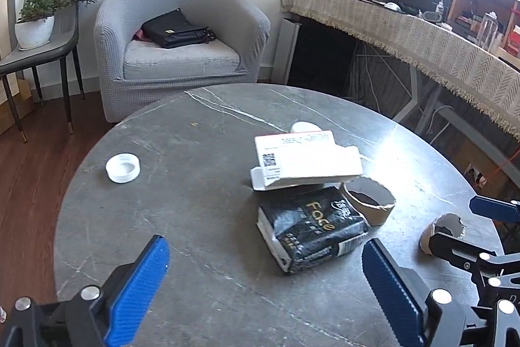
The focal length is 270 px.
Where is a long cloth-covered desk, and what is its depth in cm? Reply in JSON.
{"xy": [438, 54], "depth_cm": 69.6}
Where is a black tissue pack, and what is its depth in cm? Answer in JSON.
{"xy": [309, 226], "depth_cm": 18.6}
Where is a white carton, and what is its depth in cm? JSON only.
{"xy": [305, 162], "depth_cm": 19.3}
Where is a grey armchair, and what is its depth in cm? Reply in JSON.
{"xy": [181, 62], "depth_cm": 92.6}
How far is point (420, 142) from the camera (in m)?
0.366
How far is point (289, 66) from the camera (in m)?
1.523
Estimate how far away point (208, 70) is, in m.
0.991
